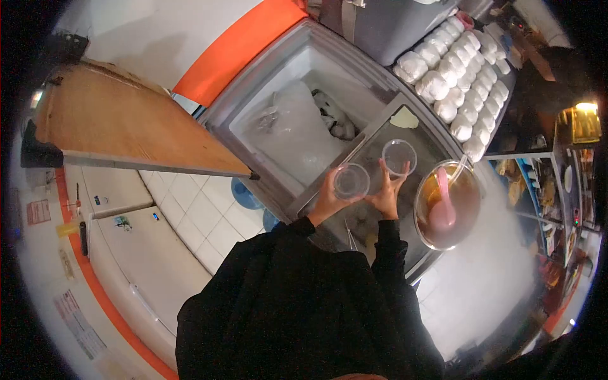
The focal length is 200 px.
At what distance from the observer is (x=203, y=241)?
1469 millimetres

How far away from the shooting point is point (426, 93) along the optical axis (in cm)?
45.1

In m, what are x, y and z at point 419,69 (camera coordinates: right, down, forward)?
(0.307, -0.322, 0.407)

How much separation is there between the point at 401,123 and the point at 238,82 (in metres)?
0.526

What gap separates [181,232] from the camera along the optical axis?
1493mm

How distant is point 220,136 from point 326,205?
421 millimetres

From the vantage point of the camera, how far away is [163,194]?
1.501 metres

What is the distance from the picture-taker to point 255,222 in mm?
1542

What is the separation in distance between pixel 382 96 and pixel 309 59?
1.195 feet

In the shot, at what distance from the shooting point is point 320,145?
0.783 m

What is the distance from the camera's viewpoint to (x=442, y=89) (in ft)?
1.330

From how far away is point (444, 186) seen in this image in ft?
1.450

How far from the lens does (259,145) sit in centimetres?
68.3

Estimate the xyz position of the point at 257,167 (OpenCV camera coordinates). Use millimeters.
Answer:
(-159, -53, 582)

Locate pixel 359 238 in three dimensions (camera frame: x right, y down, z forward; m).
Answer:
(0.238, 0.249, 0.876)
